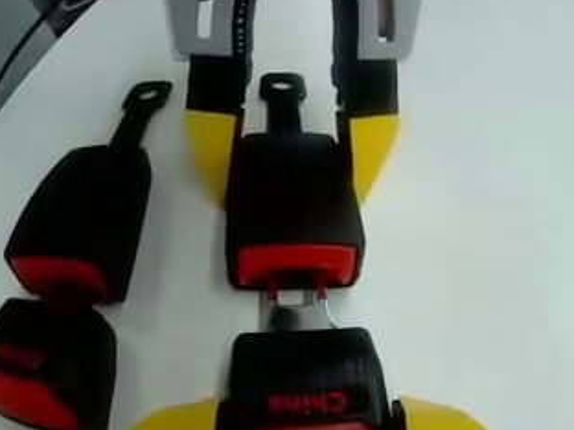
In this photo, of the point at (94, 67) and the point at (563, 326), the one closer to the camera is the point at (563, 326).
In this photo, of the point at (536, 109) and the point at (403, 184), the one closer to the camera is the point at (403, 184).
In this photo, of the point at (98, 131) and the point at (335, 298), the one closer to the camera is the point at (335, 298).
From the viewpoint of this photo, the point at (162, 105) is 0.23 metres away.
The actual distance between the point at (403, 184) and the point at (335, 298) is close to 0.08 metres.
